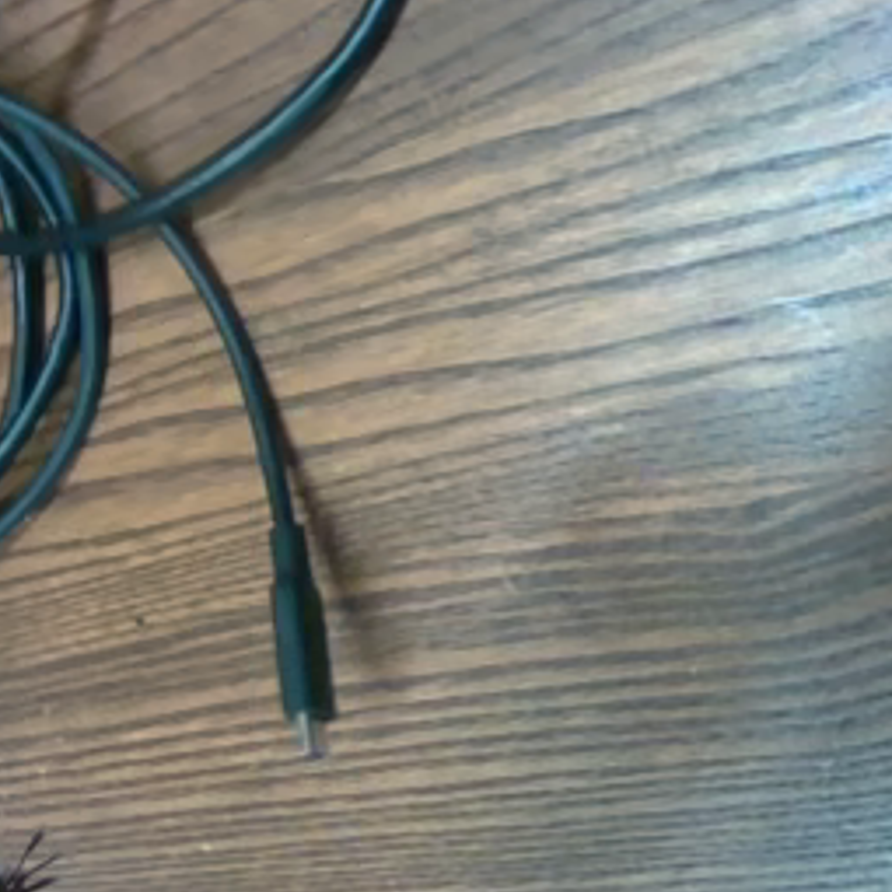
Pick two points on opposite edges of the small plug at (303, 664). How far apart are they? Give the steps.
Real size ≈ 4.5 cm
Edges: (288, 522), (314, 755)
Size in pixels = √((314 − 288)² + (755 − 522)²) = 234 px
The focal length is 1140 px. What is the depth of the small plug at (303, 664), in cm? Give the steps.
Depth = focal length × real size / size in pixels = 1140 × 4.5 / 234 = 21.9 cm
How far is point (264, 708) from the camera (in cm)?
22.1
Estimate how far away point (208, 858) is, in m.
0.231
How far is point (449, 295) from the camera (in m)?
0.196
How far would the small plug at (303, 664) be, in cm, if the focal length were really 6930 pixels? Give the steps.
Depth = focal length × real size / size in pixels = 6930 × 4.5 / 234 = 133.3 cm
